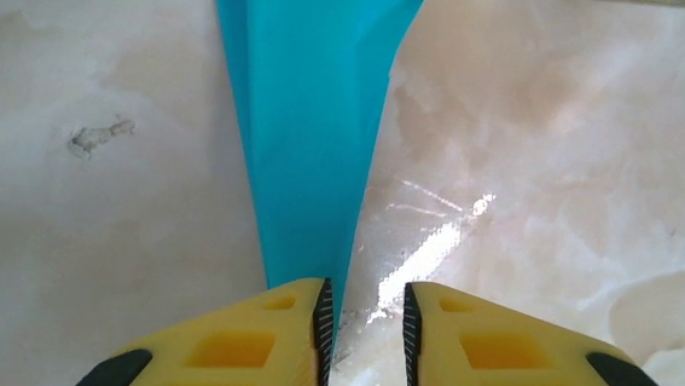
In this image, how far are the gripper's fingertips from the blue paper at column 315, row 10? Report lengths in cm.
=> 6.9 cm away.
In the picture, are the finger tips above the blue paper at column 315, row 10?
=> No.
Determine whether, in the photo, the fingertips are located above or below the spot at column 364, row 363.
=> The fingertips appear above the spot at column 364, row 363 in the photo.
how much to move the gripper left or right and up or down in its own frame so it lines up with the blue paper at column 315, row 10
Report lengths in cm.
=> You'd move 1.3 cm to the left and 4.7 cm up.
